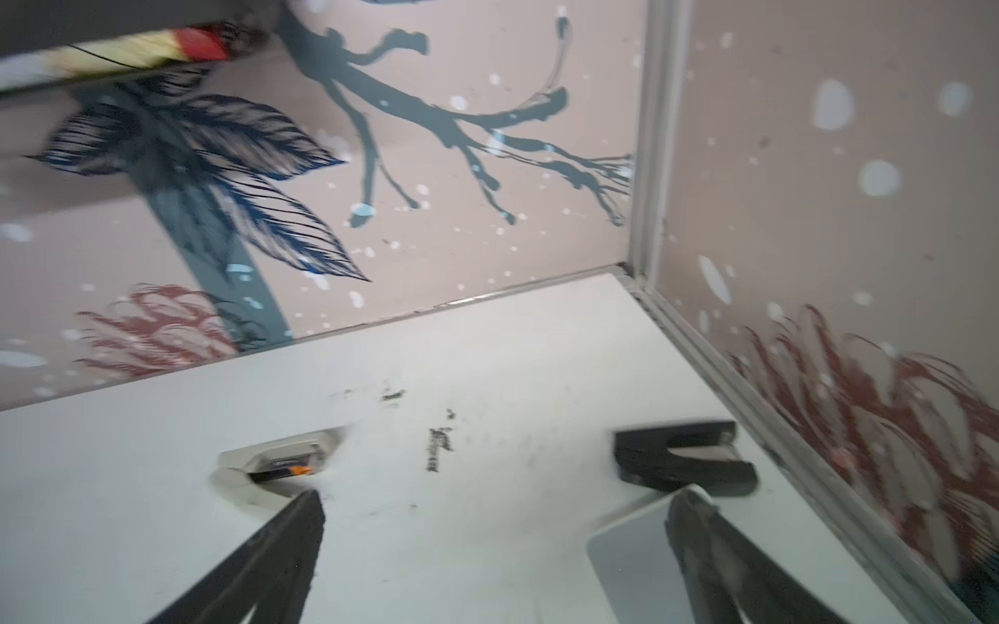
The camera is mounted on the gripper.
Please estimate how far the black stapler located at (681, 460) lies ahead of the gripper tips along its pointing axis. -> 0.140 m
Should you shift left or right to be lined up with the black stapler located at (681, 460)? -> right
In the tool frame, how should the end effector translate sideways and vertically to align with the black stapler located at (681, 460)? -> 0.148 m right, then 0.139 m down
